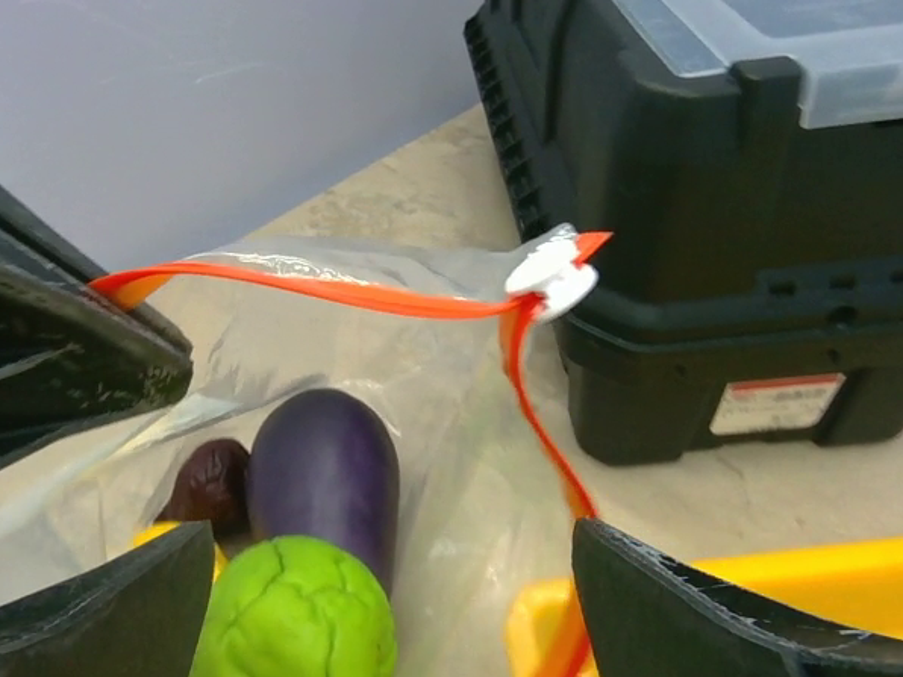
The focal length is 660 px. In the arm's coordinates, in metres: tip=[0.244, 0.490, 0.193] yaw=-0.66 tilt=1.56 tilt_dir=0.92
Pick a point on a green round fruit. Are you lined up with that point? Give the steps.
Green round fruit: at (296, 650)
Going straight down, the gripper lands: below the image
Gap right in the image ~ -0.033 m
Gap up in the image ~ 0.001 m
Image right, in the arm's axes = (cos(yaw), sin(yaw)) = (cos(-0.66), sin(-0.66)) = (0.790, -0.613)
Image up, in the arm's axes = (-sin(yaw), cos(yaw)) = (0.613, 0.790)
Move = gap right * image right + gap up * image up = -0.033 * (0.790, -0.613) + 0.001 * (0.613, 0.790) = (-0.025, 0.021) m
Goal = tip + move = (0.244, 0.490) + (-0.025, 0.021) = (0.219, 0.511) m
Length of the move = sqrt((-0.025)**2 + 0.021**2) = 0.033 m
Lined up (within 0.02 m)? 0.033 >= 0.02, so no
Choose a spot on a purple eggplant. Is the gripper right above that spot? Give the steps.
Purple eggplant: at (323, 483)
Going straight down, the gripper lands: below the image
Gap right in the image ~ -0.042 m
Gap up in the image ~ 0.094 m
Image right, in the arm's axes = (cos(yaw), sin(yaw)) = (cos(-0.66), sin(-0.66)) = (0.790, -0.613)
Image up, in the arm's axes = (-sin(yaw), cos(yaw)) = (0.613, 0.790)
Move = gap right * image right + gap up * image up = -0.042 * (0.790, -0.613) + 0.094 * (0.613, 0.790) = (0.024, 0.100) m
Goal = tip + move = (0.244, 0.490) + (0.024, 0.100) = (0.268, 0.590) m
Length of the move = sqrt(0.024**2 + 0.100**2) = 0.103 m
Lined up (within 0.02 m)? 0.103 >= 0.02, so no
